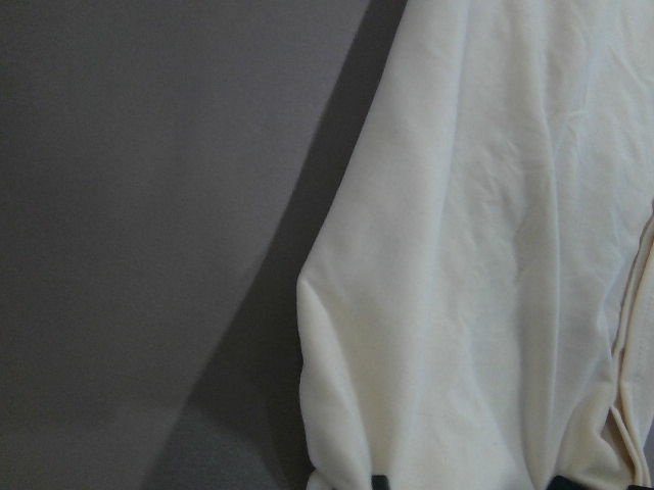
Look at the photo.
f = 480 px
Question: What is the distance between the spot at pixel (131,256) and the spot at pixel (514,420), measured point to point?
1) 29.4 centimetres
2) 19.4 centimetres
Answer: 2

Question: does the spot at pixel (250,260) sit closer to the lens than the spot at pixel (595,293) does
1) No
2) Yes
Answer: 2

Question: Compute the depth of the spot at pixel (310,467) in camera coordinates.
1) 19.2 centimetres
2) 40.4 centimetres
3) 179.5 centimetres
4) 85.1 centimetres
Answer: 1

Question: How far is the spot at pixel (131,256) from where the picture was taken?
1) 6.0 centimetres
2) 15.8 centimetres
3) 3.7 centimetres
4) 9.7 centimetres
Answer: 2

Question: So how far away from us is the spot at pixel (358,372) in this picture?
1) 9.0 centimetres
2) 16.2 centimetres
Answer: 2

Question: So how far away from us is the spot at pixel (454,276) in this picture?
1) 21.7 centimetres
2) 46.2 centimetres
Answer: 1

